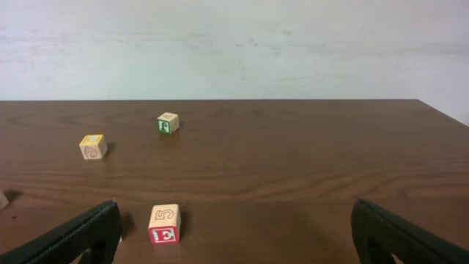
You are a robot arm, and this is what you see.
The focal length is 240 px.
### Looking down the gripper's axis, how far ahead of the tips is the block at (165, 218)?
approximately 125mm

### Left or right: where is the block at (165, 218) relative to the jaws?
left

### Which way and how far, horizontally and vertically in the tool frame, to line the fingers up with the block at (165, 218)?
left: 75mm, down: 125mm

